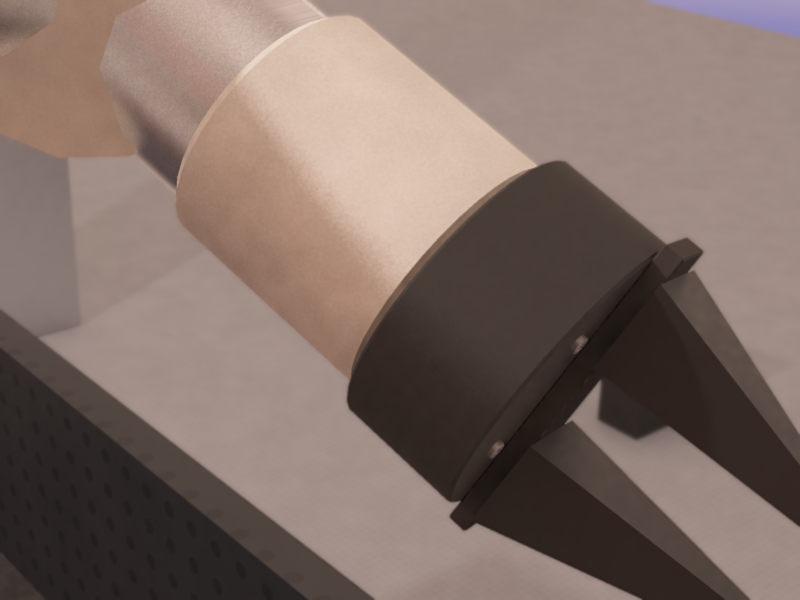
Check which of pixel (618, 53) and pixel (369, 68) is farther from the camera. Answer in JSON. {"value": "pixel (618, 53)"}
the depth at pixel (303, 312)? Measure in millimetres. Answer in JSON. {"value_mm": 340}
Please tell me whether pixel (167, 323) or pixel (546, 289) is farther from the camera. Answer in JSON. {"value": "pixel (167, 323)"}
